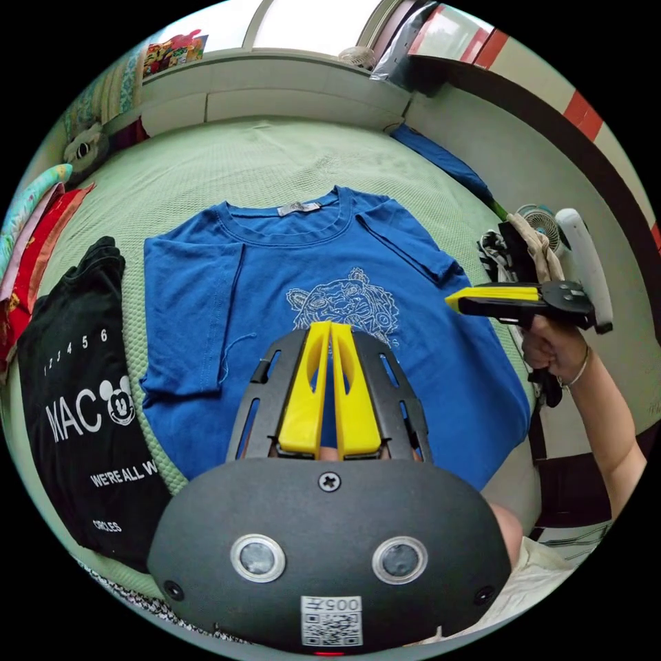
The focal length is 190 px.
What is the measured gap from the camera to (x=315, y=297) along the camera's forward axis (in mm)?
237

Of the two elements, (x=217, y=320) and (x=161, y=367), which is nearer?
(x=161, y=367)

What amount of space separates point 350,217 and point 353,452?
0.353m

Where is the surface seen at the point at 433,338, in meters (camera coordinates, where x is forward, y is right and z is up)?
(0.260, 0.145, -0.005)

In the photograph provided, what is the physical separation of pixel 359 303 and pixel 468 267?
30.8 cm

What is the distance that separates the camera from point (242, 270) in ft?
0.724

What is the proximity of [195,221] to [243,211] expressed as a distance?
8.0 cm

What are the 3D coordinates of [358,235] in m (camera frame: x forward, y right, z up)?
(0.301, 0.041, 0.168)

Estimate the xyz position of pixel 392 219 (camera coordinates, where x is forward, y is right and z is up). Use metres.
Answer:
(0.338, 0.118, 0.230)

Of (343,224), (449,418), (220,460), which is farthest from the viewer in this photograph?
(343,224)

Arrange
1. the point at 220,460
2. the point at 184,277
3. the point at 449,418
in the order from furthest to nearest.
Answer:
1. the point at 449,418
2. the point at 184,277
3. the point at 220,460

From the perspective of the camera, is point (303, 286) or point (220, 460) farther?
point (303, 286)

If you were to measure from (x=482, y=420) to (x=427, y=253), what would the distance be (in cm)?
30.2

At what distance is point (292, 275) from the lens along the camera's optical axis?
0.788ft

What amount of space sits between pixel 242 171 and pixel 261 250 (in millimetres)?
302

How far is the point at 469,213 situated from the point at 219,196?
79.1cm

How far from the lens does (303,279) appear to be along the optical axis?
0.796ft

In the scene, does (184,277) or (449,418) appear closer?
(184,277)

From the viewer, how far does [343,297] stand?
0.814ft

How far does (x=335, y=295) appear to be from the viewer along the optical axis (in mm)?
246

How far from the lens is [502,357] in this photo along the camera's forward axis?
281 mm

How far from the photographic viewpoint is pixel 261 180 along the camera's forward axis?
0.315 meters

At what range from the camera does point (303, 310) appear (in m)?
0.227
